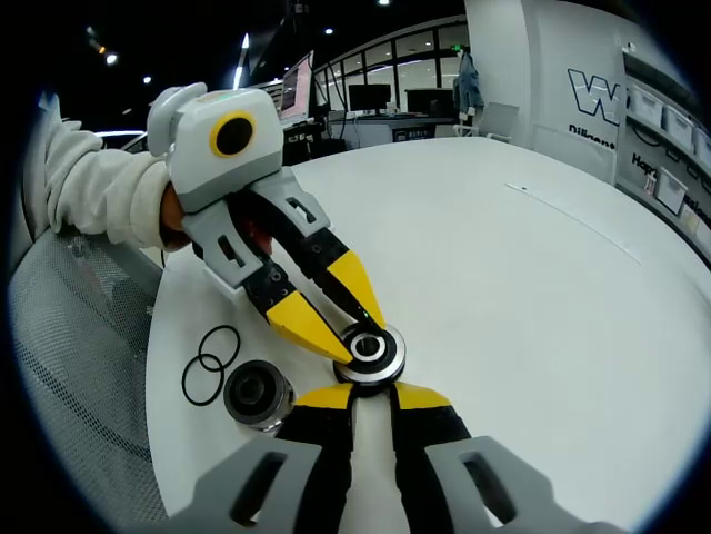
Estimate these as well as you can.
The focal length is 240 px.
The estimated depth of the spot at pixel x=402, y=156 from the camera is 53.1 cm.
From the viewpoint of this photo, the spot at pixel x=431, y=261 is 20.8 cm away.
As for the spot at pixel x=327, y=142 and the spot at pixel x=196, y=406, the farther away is the spot at pixel x=327, y=142.
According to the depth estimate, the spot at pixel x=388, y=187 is 36.0 cm from the camera.
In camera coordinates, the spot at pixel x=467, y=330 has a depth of 14.8 cm.
